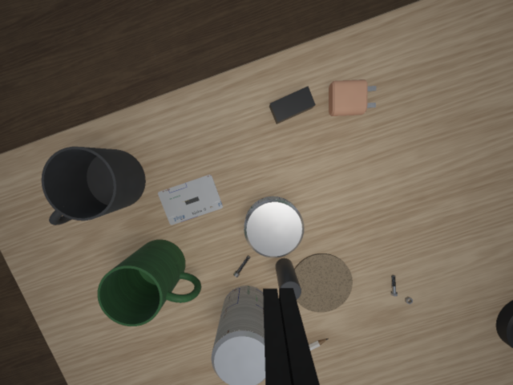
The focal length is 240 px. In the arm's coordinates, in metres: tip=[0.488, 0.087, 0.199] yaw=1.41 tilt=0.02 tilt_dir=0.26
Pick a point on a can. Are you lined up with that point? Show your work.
Can: pixel (273, 227)
Where the gripper would land: (266, 225)
Gap right in the image ≈ 0.010 m
Gap up in the image ≈ -0.003 m
Image right, in the arm's axes = (cos(yaw), sin(yaw)) = (cos(1.41), sin(1.41)) = (0.160, 0.987)
Image up, in the arm's axes = (-sin(yaw), cos(yaw)) = (-0.987, 0.160)
Move = gap right × image right + gap up × image up = 0.010 × (0.160, 0.987) + (-0.003) × (-0.987, 0.160) = (0.005, 0.009) m
Goal = tip + move = (0.488, 0.087) + (0.005, 0.009) = (0.493, 0.096) m
Length of the move = √(0.005² + 0.009²) = 0.010 m
Lined up (within 0.02 m)? 0.010 < 0.02, so yes
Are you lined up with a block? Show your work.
Block: pixel (292, 105)
Where the gripper would land: (266, 225)
Gap right in the image ≈ 0.039 m
Gap up in the image ≈ 0.161 m
Image right, in the arm's axes = (cos(yaw), sin(yaw)) = (cos(1.41), sin(1.41)) = (0.160, 0.987)
Image up, in the arm's axes = (-sin(yaw), cos(yaw)) = (-0.987, 0.160)
Move = gap right × image right + gap up × image up = 0.039 × (0.160, 0.987) + 0.161 × (-0.987, 0.160) = (-0.153, 0.064) m
Goal = tip + move = (0.488, 0.087) + (-0.153, 0.064) = (0.335, 0.151) m
Length of the move = √((-0.153)² + 0.064²) = 0.166 m
Lined up (within 0.02 m)? 0.166 ≥ 0.02, so no
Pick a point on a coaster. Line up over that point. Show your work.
Coaster: pixel (323, 282)
Where the gripper would land: (266, 225)
Gap right in the image ≈ 0.088 m
Gap up in the image ≈ -0.103 m
Image right, in the arm's axes = (cos(yaw), sin(yaw)) = (cos(1.41), sin(1.41)) = (0.160, 0.987)
Image up, in the arm's axes = (-sin(yaw), cos(yaw)) = (-0.987, 0.160)
Move = gap right × image right + gap up × image up = 0.088 × (0.160, 0.987) + (-0.103) × (-0.987, 0.160) = (0.116, 0.070) m
Goal = tip + move = (0.488, 0.087) + (0.116, 0.070) = (0.604, 0.157) m
Length of the move = √(0.116² + 0.070²) = 0.135 m
Lined up to begin with (within 0.02 m)? 0.135 ≥ 0.02, so no
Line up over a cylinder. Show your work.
Cylinder: pixel (287, 276)
Where the gripper would land: (266, 225)
Gap right in the image ≈ 0.024 m
Gap up in the image ≈ -0.063 m
Image right, in the arm's axes = (cos(yaw), sin(yaw)) = (cos(1.41), sin(1.41)) = (0.160, 0.987)
Image up, in the arm's axes = (-sin(yaw), cos(yaw)) = (-0.987, 0.160)
Move = gap right × image right + gap up × image up = 0.024 × (0.160, 0.987) + (-0.063) × (-0.987, 0.160) = (0.066, 0.014) m
Goal = tip + move = (0.488, 0.087) + (0.066, 0.014) = (0.554, 0.101) m
Length of the move = √(0.066² + 0.014²) = 0.067 m
Lined up to begin with (within 0.02 m)? 0.067 ≥ 0.02, so no
